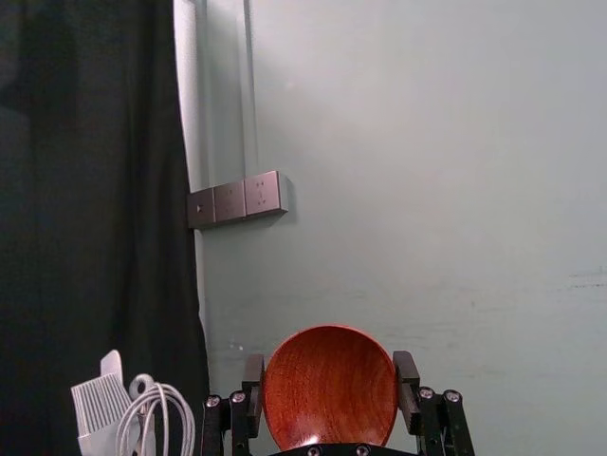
For this image, is the camera closer to the spot at (538, 156) or not, when compared with the spot at (174, 150)?
1) No
2) Yes
2) Yes
Give an estimate of the distance between the spot at (126, 143) and the spot at (316, 31).
1) 26.0 centimeters
2) 13.7 centimeters
3) 49.4 centimeters
4) 7.2 centimeters
3) 49.4 centimeters
Is the camera closer to the spot at (126, 143) than to the spot at (451, 305)?
1) Yes
2) No
2) No
Please estimate how far the spot at (538, 156) lies from the spot at (532, 375).
1) 16.7 centimeters
2) 24.3 centimeters
3) 35.4 centimeters
4) 11.5 centimeters
3) 35.4 centimeters
Of the spot at (316, 31) and the spot at (532, 375), which has the smaller depth?
1) the spot at (532, 375)
2) the spot at (316, 31)
1) the spot at (532, 375)
Depth of the spot at (61, 236) from the viewer?
1) 72.5 centimeters
2) 37.5 centimeters
1) 72.5 centimeters
Could you tell me how far apart the spot at (451, 305) and the spot at (61, 236) really are?
1) 21.5 centimeters
2) 139.1 centimeters
3) 40.0 centimeters
4) 74.6 centimeters
4) 74.6 centimeters
